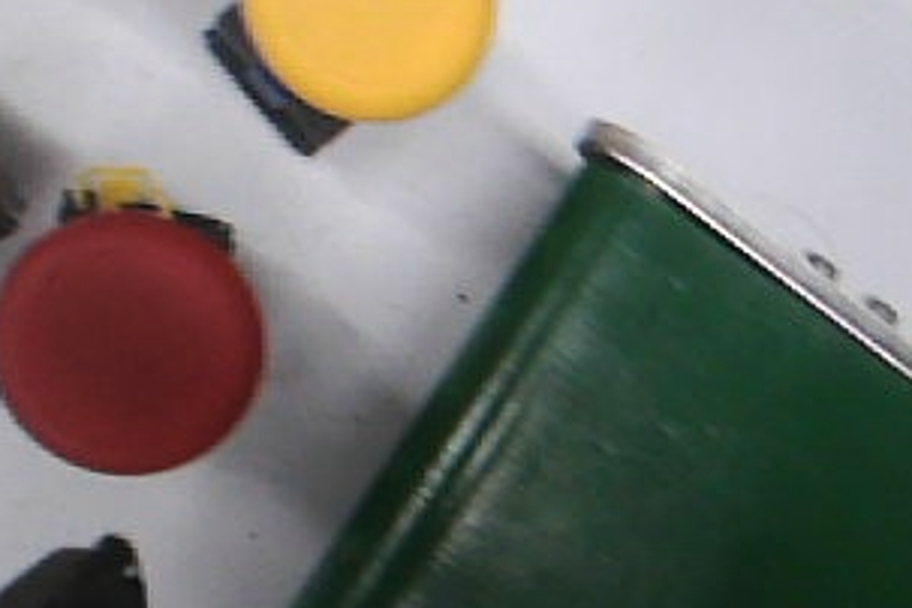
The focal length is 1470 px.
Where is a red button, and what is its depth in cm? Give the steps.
Position in the image: (130, 344)
Opposite edges: (127, 212), (127, 471)
Size in the image = 471 − 212 = 259 px
Actual size ≈ 3.7 cm
Depth = focal length × actual size ÷ size in the image = 1470 × 3.7 ÷ 259 = 21.0 cm
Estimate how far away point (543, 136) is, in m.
0.30
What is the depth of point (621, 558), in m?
0.24
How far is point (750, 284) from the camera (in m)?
0.24
